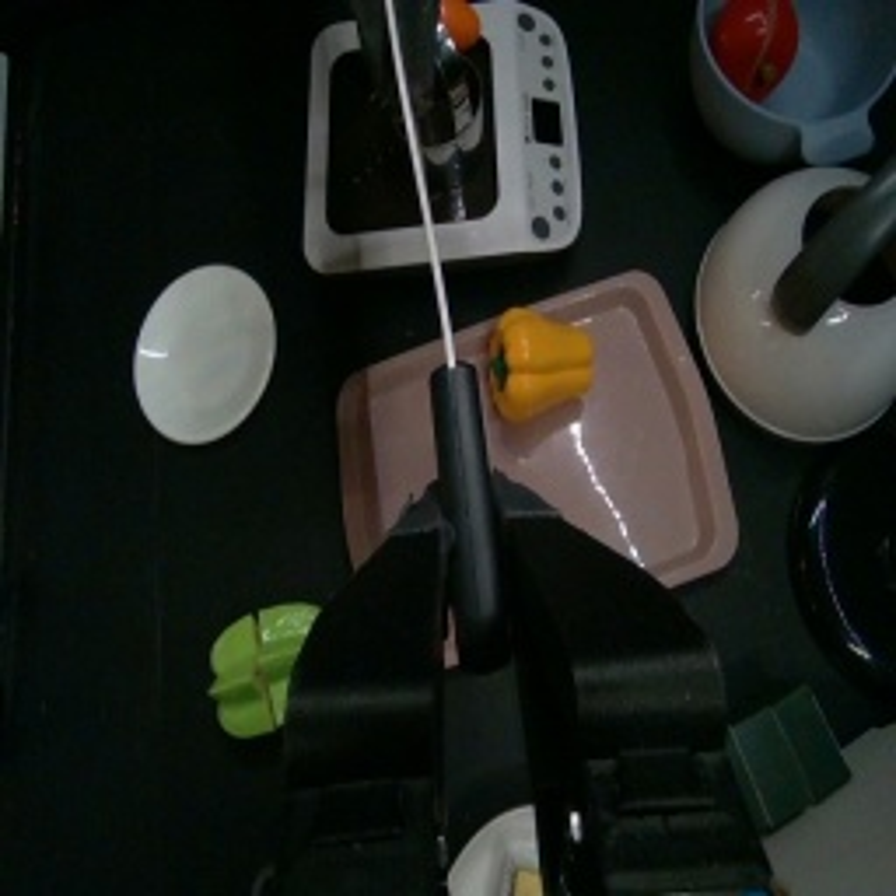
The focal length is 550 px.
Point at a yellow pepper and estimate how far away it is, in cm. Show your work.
Location: (537, 362)
Edges: (491, 365), (593, 365)
Size in pixels = 593 − 491 = 102 px
Real size ≈ 6.0 cm
Distance = focal length × real size / size in pixels = 550 × 6.0 / 102 = 32.4 cm
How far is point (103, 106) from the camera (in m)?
0.441
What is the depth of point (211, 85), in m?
0.433
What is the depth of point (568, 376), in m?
0.320
